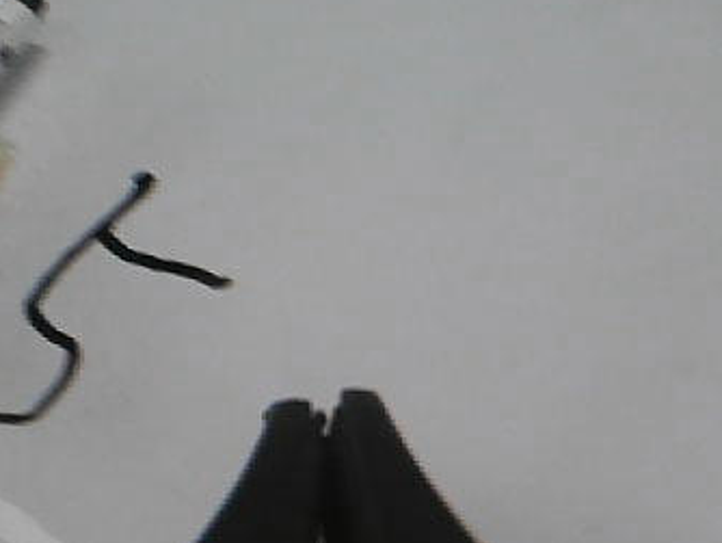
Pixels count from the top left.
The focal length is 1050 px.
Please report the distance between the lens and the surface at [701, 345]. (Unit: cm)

23.6 centimeters from the camera.

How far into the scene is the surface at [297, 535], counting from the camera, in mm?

I'd say 86 millimeters.

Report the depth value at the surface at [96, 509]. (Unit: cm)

27.2 centimeters or so.

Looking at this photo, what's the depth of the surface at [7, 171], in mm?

The surface at [7, 171] sits about 335 millimeters away.

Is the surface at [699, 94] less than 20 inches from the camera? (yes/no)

Yes.

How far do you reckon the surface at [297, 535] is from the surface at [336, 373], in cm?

Roughly 17.8 centimeters.

